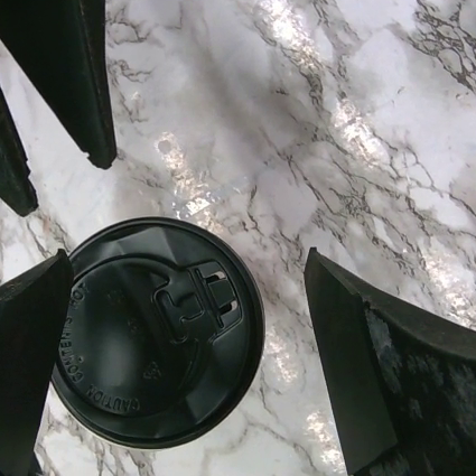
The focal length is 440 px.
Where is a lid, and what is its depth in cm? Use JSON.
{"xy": [162, 341], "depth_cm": 16.5}
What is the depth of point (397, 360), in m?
0.08
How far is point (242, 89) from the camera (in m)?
0.28
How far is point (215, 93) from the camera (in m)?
0.28
